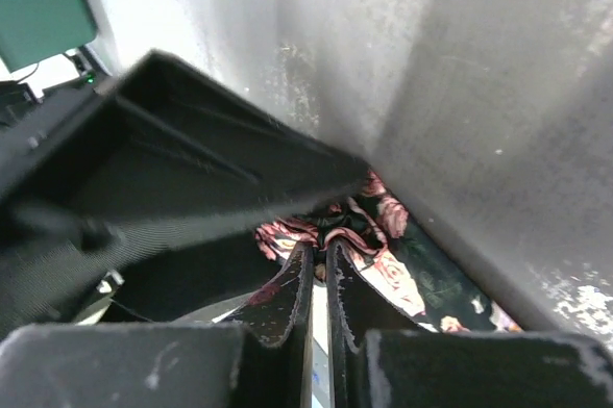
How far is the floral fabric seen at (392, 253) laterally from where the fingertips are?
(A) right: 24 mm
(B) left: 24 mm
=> A
